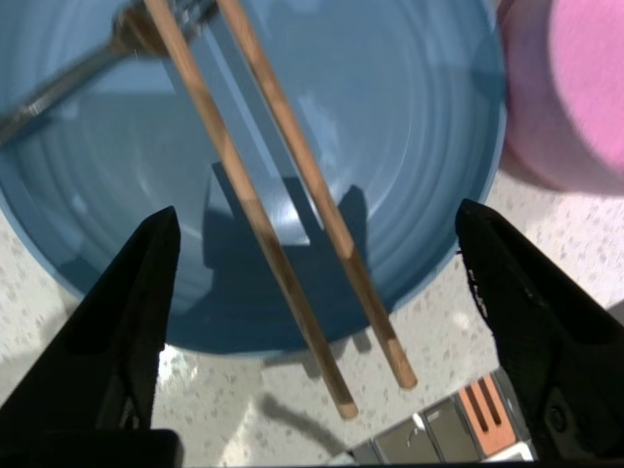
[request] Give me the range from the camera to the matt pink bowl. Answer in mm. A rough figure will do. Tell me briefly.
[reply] Close to 208 millimeters.
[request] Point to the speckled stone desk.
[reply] (236, 394)
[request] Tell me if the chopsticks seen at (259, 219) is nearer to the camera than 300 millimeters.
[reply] Yes.
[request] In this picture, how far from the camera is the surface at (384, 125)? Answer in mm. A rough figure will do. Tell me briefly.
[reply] Around 195 millimeters.
